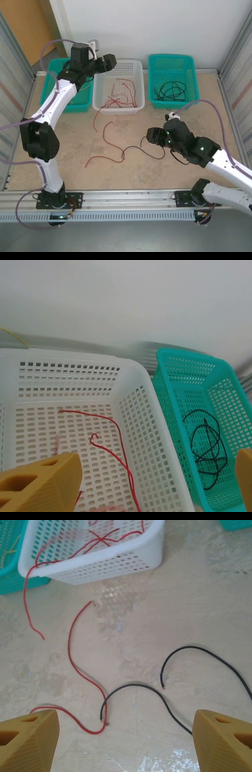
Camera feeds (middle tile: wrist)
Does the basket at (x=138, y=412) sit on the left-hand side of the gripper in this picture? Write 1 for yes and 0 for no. 1
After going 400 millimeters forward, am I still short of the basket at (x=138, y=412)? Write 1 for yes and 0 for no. 0
